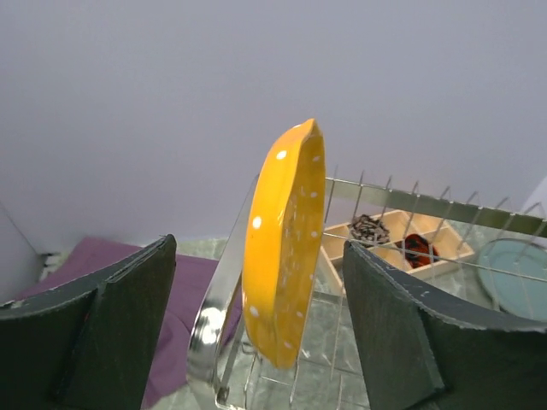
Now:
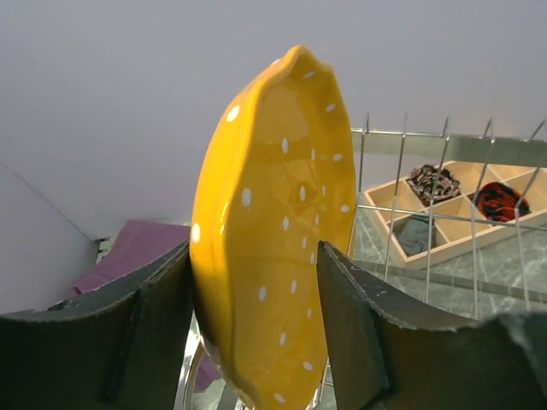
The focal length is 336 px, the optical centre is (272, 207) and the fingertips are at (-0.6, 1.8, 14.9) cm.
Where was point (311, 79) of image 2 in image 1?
[311, 138]
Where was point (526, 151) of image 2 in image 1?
[437, 206]
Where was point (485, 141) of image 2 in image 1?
[413, 196]
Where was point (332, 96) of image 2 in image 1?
[319, 151]
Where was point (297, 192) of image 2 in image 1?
[293, 215]
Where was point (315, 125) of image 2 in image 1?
[303, 169]
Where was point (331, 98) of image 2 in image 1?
[318, 152]
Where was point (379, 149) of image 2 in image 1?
[342, 193]
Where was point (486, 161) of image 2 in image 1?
[413, 210]
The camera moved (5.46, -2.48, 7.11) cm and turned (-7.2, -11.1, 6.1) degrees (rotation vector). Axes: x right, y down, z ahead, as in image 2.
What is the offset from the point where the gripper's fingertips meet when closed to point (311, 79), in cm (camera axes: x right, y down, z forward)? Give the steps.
Same point in image 1: (311, 138)
Lens distortion: small
Without the rotation = (311, 138) rotated by (7.2, 11.1, -6.1) degrees = (371, 81)
Shift in x = 371 - 311 = 60 px
Pixels from centre = 371 - 272 = 99 px
Depth = (focal length · move right - pixels from centre · move ahead) / shift = (336 · 5.46 - 99 · 7.11) / 60 = (1834.56 - 703.89) / 60 = 1130.67 / 60 = 18.8 cm
Right of the camera = (x - centre x) · depth / focal length = (311 - 272) · 18.8 / 336 = 2.2 cm
Down from the camera = (y - centre y) · depth / focal length = (79 - 207) · 18.8 / 336 = -7.2 cm
From the fingertips = (right, down, depth) - fingertips = (2.2, -7.2, 18.8) - (-0.6, 1.8, 14.9) = (2.8, -9.0, 3.9) cm
Is that point where the fingertips would close? no
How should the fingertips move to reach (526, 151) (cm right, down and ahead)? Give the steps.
Same point in image 1: (437, 206)
Lens distortion: small
Without the rotation = (437, 206) rotated by (7.2, 11.1, -6.1) degrees = (527, 137)
Shift in y = 137 - 151 = -14 px
Pixels from centre = 137 - 207 = -70 px
Depth = (focal length · move down - pixels from centre · move ahead) / shift = (336 · (-2.48) - (-70) · 7.11) / (-14) = (-833.28 - (-497.7)) / (-14) = -335.58 / (-14) = 24.0 cm
Right of the camera ≈ 18.4 cm
Down from the camera ≈ -4.0 cm
From the fingertips = (right, down, depth) - fingertips = (18.4, -4.0, 24.0) - (-0.6, 1.8, 14.9) = (19.0, -5.8, 9.1) cm
Is that point where the fingertips would close? no
